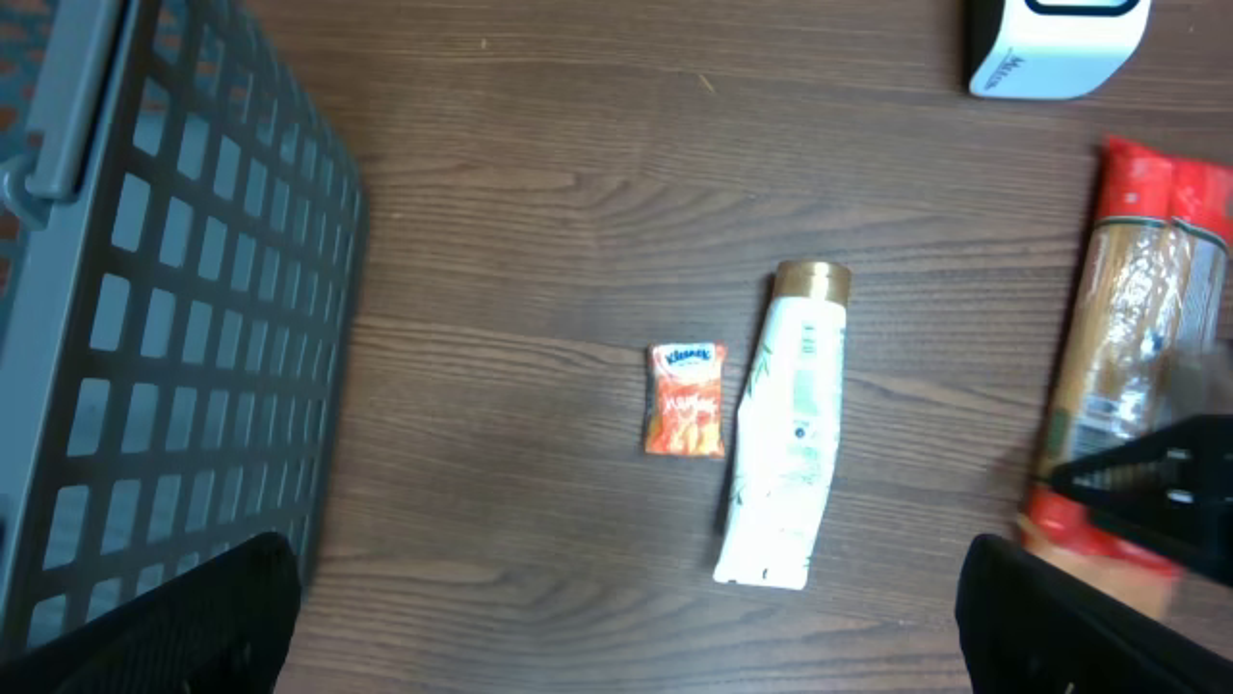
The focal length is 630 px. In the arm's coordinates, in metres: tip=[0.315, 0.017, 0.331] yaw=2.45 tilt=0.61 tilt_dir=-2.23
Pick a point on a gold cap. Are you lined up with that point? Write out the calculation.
Gold cap: at (806, 278)
Going straight down, the gripper lands at: (627, 472)
Gap right in the picture ≈ 0.116 m
Gap up in the picture ≈ 0.128 m
Picture right, in the arm's axes = (cos(yaw), sin(yaw)) = (cos(2.45), sin(2.45)) = (-0.770, 0.638)
Picture up, in the arm's axes = (-sin(yaw), cos(yaw)) = (-0.638, -0.770)
Move = gap right · picture right + gap up · picture up = 0.116 · (-0.770, 0.638) + 0.128 · (-0.638, -0.770) = (-0.171, -0.025) m
Target = tip + move = (0.315, 0.017) + (-0.171, -0.025) = (0.144, -0.008) m
Distance to move = √((-0.171)² + (-0.025)²) = 0.173 m
Lined up (within 0.02 m)? 0.173 ≥ 0.02, so no
